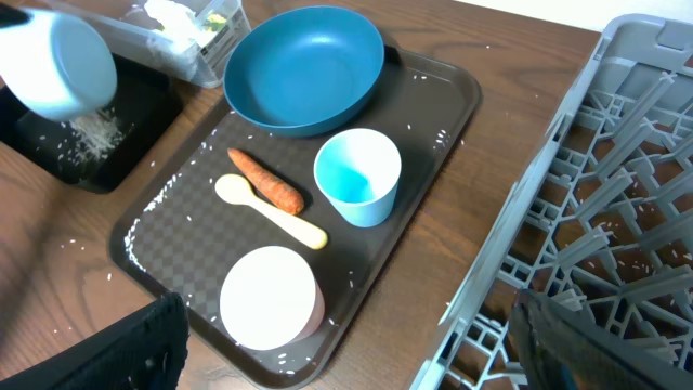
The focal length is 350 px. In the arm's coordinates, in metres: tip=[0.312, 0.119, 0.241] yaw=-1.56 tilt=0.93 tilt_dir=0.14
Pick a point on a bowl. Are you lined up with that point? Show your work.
Bowl: pixel (304, 66)
Spot straight below the gripper: (392, 364)
Gap right in the image ≈ -0.096 m
Gap up in the image ≈ 0.363 m
Image right, in the arm's axes = (cos(yaw), sin(yaw)) = (cos(-1.56), sin(-1.56)) = (0.011, -1.000)
Image up, in the arm's axes = (-sin(yaw), cos(yaw)) = (1.000, 0.011)
Move = gap right × image right + gap up × image up = -0.096 × (0.011, -1.000) + 0.363 × (1.000, 0.011) = (0.362, 0.100) m
Goal = tip + move = (0.312, 0.119) + (0.362, 0.100) = (0.674, 0.219) m
Distance to move = √(0.362² + 0.100²) = 0.376 m
Lined up (within 0.02 m)? 0.376 ≥ 0.02, so no
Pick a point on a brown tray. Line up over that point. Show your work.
Brown tray: pixel (179, 252)
Spot straight below the gripper: (392, 364)
Gap right in the image ≈ -0.230 m
Gap up in the image ≈ 0.111 m
Image right, in the arm's axes = (cos(yaw), sin(yaw)) = (cos(-1.56), sin(-1.56)) = (0.011, -1.000)
Image up, in the arm's axes = (-sin(yaw), cos(yaw)) = (1.000, 0.011)
Move = gap right × image right + gap up × image up = -0.230 × (0.011, -1.000) + 0.111 × (1.000, 0.011) = (0.108, 0.231) m
Goal = tip + move = (0.312, 0.119) + (0.108, 0.231) = (0.420, 0.350) m
Distance to move = √(0.108² + 0.231²) = 0.255 m
Lined up to begin with (within 0.02 m)? 0.255 ≥ 0.02, so no
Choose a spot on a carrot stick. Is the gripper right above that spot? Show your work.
Carrot stick: pixel (279, 193)
Spot straight below the gripper: (392, 364)
Gap right in the image ≈ -0.107 m
Gap up in the image ≈ 0.162 m
Image right, in the arm's axes = (cos(yaw), sin(yaw)) = (cos(-1.56), sin(-1.56)) = (0.011, -1.000)
Image up, in the arm's axes = (-sin(yaw), cos(yaw)) = (1.000, 0.011)
Move = gap right × image right + gap up × image up = -0.107 × (0.011, -1.000) + 0.162 × (1.000, 0.011) = (0.161, 0.109) m
Goal = tip + move = (0.312, 0.119) + (0.161, 0.109) = (0.473, 0.228) m
Distance to move = √(0.161² + 0.109²) = 0.194 m
Lined up (within 0.02 m)? 0.194 ≥ 0.02, so no
